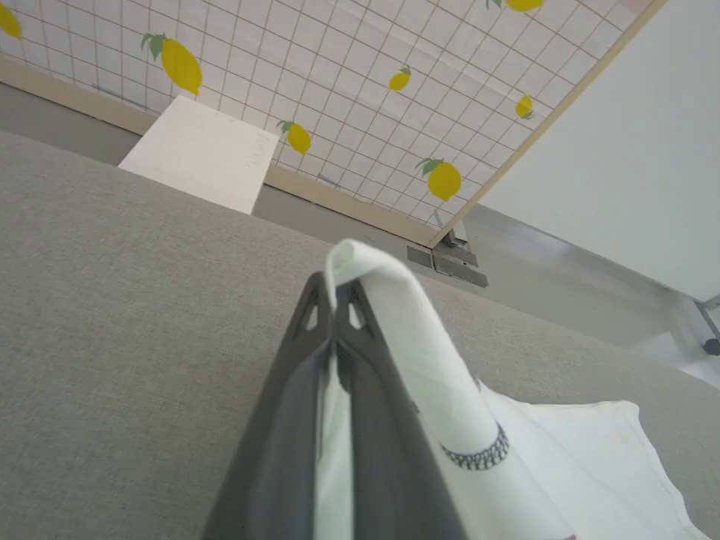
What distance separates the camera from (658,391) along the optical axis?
464 millimetres

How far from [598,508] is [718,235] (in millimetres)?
1331

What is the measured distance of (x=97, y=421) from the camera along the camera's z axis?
0.180m

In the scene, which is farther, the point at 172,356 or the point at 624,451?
the point at 624,451

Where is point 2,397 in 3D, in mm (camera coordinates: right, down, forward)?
(-183, 67, 166)

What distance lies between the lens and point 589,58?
64.1 centimetres

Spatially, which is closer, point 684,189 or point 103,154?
point 103,154

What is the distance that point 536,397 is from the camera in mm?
344

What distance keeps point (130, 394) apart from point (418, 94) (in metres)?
0.682

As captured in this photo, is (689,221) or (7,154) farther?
(689,221)

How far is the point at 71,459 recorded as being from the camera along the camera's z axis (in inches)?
6.54

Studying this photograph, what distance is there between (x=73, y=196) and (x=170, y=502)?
0.738 feet

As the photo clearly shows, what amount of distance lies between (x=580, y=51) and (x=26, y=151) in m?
0.789

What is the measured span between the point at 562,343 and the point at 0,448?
480mm

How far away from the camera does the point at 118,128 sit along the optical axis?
75.4 cm

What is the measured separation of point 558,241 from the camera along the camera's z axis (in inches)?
53.26

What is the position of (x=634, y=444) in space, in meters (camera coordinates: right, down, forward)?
(0.260, 0.166, 0.372)

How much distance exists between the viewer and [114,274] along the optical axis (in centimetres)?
23.0

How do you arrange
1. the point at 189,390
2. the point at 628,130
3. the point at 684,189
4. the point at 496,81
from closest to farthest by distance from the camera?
1. the point at 189,390
2. the point at 496,81
3. the point at 628,130
4. the point at 684,189

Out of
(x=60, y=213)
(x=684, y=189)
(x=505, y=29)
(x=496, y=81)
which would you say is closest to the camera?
(x=60, y=213)

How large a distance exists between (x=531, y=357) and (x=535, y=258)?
953mm

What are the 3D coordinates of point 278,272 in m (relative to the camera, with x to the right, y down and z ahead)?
(-0.067, 0.002, 0.298)

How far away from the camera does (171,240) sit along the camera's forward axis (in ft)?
0.878
